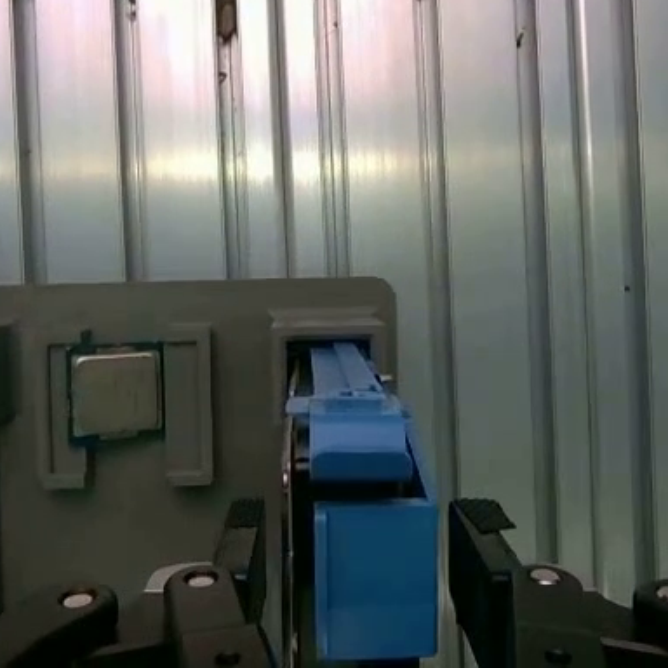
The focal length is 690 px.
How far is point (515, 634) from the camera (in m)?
0.10
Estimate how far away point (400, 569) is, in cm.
11.5
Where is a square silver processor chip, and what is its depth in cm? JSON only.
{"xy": [119, 390], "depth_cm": 25.6}
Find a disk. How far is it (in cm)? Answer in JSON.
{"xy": [359, 434], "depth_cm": 12.0}
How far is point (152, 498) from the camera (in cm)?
26.5
